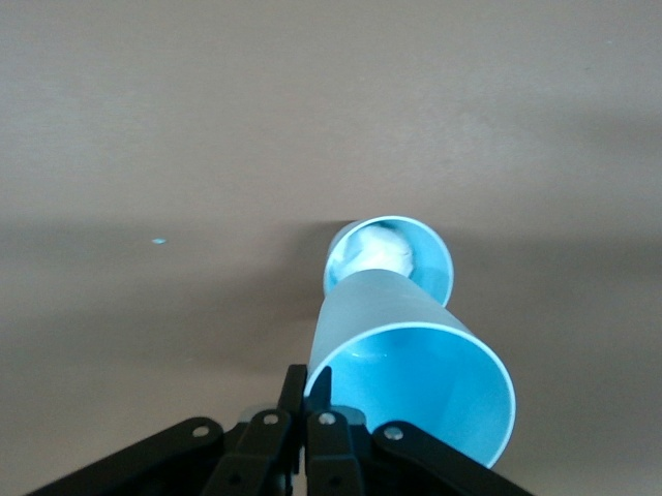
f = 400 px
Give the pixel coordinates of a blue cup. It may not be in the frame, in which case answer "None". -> (x=414, y=357)
